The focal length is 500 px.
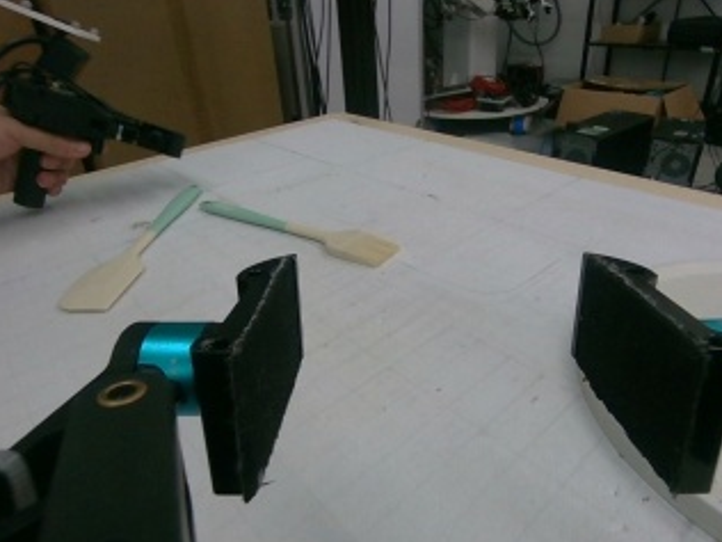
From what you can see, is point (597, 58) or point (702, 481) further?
point (597, 58)

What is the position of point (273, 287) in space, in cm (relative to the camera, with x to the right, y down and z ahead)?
(-1.6, 0.3, 9.1)

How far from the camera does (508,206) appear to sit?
0.412m

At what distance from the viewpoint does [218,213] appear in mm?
439

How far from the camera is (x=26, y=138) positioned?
42.1 centimetres

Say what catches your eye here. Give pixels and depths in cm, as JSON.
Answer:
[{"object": "beige spatula", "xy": [122, 273], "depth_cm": 35.9}, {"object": "beige brush", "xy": [305, 234], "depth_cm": 38.8}]

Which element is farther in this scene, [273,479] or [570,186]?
[570,186]

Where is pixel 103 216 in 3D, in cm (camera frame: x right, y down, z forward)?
(-23.1, -4.9, 46.0)

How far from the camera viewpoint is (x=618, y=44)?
278.1 cm

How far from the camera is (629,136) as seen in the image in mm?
1625

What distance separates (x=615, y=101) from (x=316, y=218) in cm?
244.0

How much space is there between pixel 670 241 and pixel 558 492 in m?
0.241

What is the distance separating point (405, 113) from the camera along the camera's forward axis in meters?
2.595

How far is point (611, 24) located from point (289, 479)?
3414 mm

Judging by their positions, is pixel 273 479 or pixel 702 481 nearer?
pixel 702 481

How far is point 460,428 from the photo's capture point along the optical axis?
0.213 meters

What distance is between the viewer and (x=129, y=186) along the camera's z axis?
526 mm

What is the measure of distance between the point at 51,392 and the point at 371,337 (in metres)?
0.164
